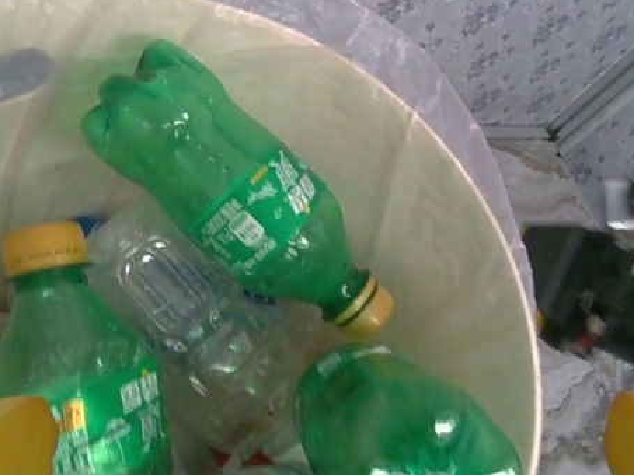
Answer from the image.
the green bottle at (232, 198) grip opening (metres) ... 0.058
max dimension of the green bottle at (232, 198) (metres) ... 0.139
